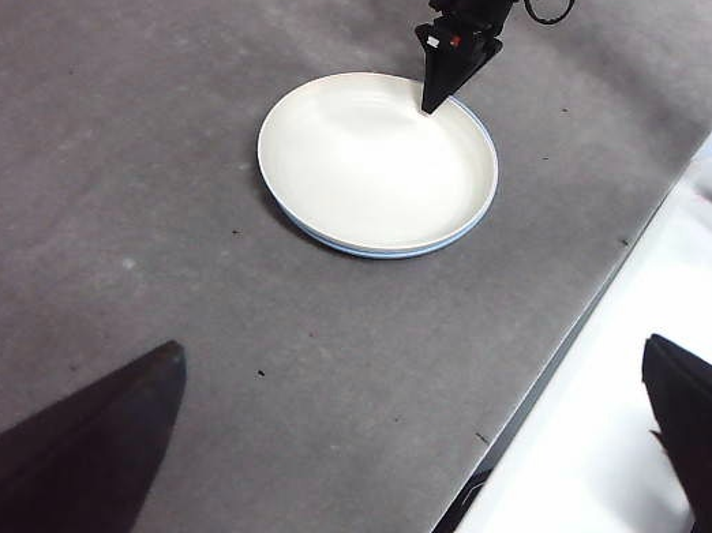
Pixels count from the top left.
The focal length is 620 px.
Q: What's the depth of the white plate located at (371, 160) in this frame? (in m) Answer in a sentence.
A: Seen from the camera, the white plate located at (371, 160) lies at a depth of 0.548m.
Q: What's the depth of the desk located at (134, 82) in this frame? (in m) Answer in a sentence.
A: Seen from the camera, the desk located at (134, 82) lies at a depth of 0.580m.
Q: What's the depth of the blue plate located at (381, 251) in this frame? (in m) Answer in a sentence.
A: Seen from the camera, the blue plate located at (381, 251) lies at a depth of 0.488m.
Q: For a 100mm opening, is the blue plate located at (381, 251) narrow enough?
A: no
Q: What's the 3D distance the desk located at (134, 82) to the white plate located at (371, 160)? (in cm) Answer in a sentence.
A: The segment joining the desk located at (134, 82) and the white plate located at (371, 160) has a length of 23.8cm.
